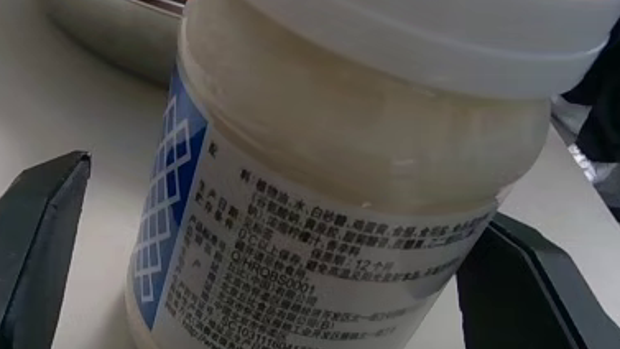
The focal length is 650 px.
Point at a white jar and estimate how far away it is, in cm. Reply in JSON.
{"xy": [395, 7], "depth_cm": 6.9}
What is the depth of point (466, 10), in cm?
6.8
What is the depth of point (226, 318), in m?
0.102
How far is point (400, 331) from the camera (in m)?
0.104
